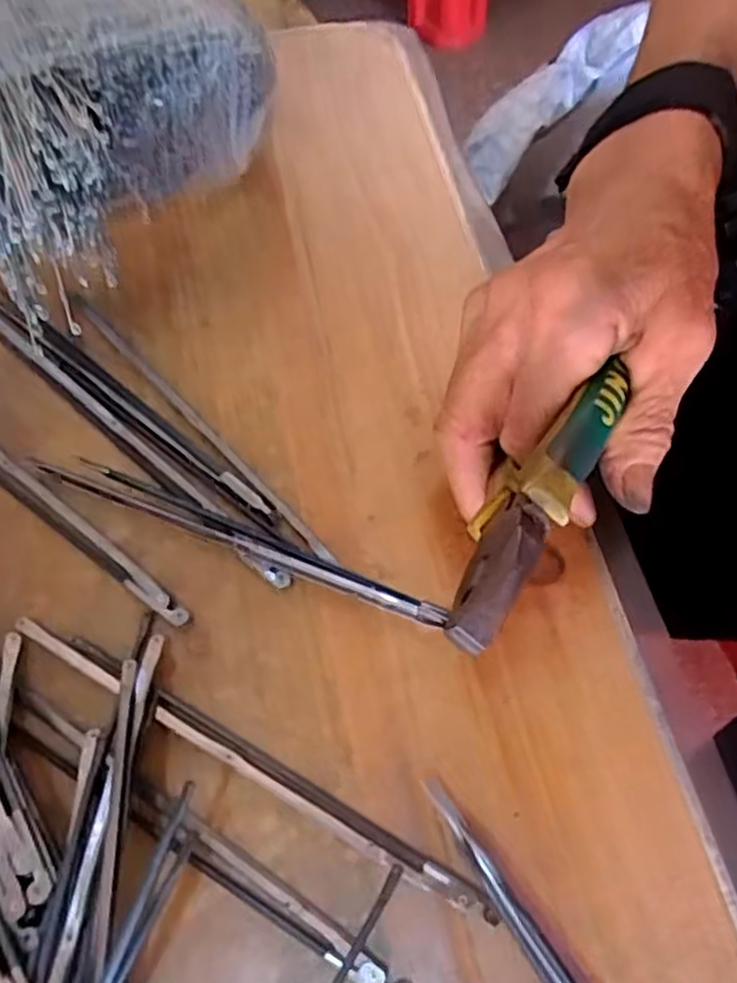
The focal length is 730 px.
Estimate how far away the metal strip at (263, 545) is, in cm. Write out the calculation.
Edges: (39, 462), (447, 626)
True size ≈ 16.2 cm
Size in pixels = √((447 − 39)² + (626 − 462)²) = 440 px
Distance from the camera = focal length × true size / size in pixels = 730 × 16.2 / 440 = 26.9 cm
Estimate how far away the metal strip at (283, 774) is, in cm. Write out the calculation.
Edges: (20, 620), (498, 919)
True size ≈ 18.6 cm
Size in pixels = √((498 − 20)² + (919 − 620)²) = 564 px
Distance from the camera = focal length × true size / size in pixels = 730 × 18.6 / 564 = 24.1 cm
